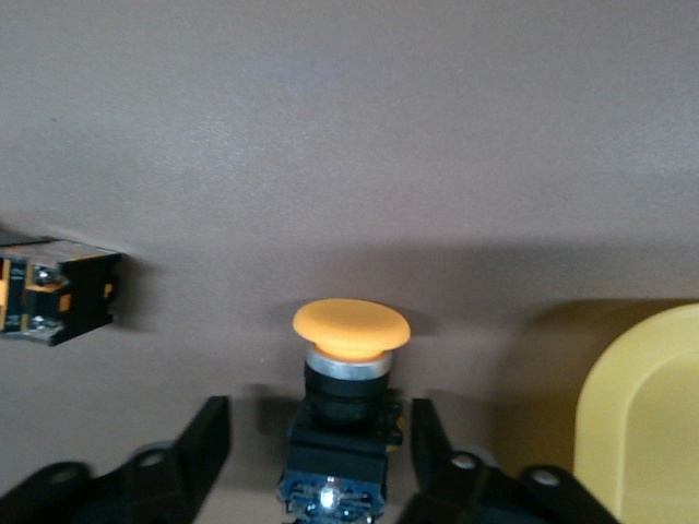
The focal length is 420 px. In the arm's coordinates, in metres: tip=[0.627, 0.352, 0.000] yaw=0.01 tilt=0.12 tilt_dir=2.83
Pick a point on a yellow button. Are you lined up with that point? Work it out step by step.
Yellow button: at (351, 330)
Going straight down, the gripper lands at: (324, 417)
Error right in the image ≈ 0.013 m
Error up in the image ≈ 0.042 m
Image right, in the arm's axes = (cos(yaw), sin(yaw)) = (cos(0.01), sin(0.01)) = (1.000, 0.010)
Image up, in the arm's axes = (-sin(yaw), cos(yaw)) = (-0.010, 1.000)
Move = error right × image right + error up × image up = 0.013 × (1.000, 0.010) + 0.042 × (-0.010, 1.000) = (0.013, 0.042) m
New position = tip + move = (0.627, 0.352) + (0.013, 0.042) = (0.640, 0.394) m
Distance to move = √(0.013² + 0.042²) = 0.044 m
Lined up (within 0.02 m)? 0.044 ≥ 0.02, so no
